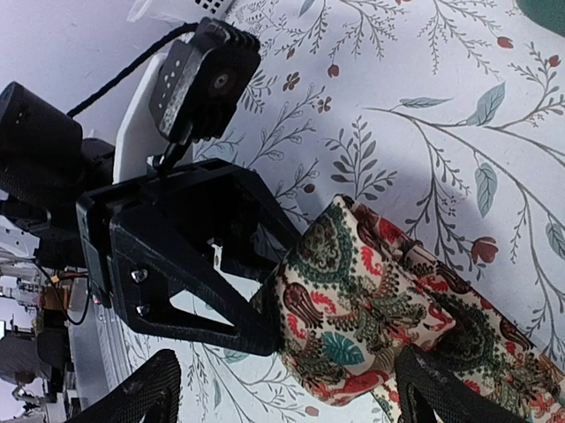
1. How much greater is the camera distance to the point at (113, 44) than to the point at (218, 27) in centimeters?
approximately 36.8 centimeters
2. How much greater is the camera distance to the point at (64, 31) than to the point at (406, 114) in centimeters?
approximately 25.3 centimeters
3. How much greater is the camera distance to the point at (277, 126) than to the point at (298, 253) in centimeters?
approximately 9.7 centimeters
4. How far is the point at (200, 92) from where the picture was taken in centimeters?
approximately 11.0 centimeters
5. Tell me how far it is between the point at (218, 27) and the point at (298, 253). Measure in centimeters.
approximately 9.3 centimeters
